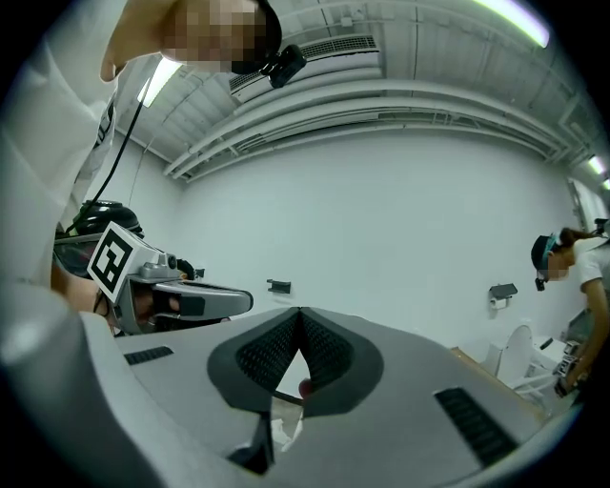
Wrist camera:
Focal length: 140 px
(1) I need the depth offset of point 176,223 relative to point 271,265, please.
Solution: ~74.5 cm
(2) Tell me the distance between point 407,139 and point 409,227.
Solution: ~88.5 cm
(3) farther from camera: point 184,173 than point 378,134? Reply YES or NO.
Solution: YES
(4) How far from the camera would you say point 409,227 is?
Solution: ~88.8 cm
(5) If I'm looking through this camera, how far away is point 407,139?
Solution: ~100.5 cm
